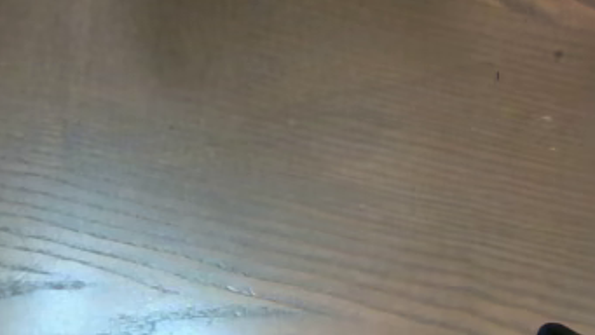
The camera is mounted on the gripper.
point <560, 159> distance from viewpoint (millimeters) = 334
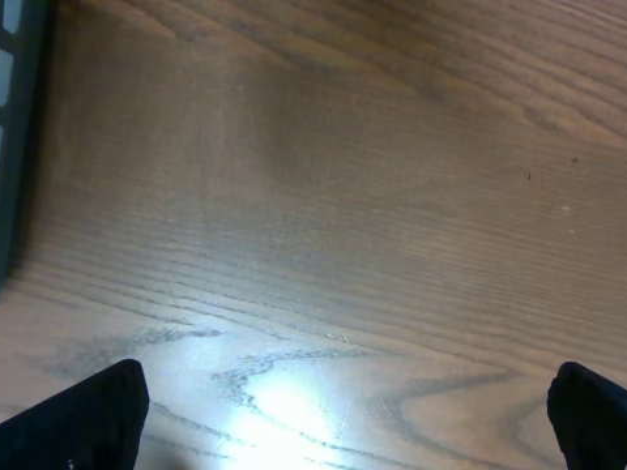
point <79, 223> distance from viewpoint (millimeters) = 274
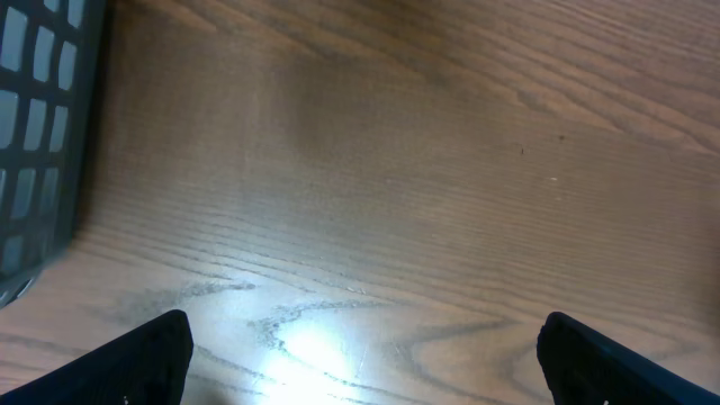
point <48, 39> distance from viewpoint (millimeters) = 183
